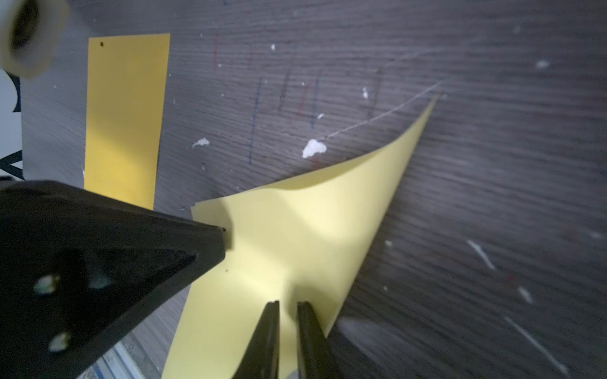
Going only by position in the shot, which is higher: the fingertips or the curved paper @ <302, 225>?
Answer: the curved paper @ <302, 225>
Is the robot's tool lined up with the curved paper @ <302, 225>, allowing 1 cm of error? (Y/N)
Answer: N
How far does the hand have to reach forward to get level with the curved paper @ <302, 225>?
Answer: 1.3 cm
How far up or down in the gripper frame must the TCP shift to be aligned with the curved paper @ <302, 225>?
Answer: up: 3.5 cm
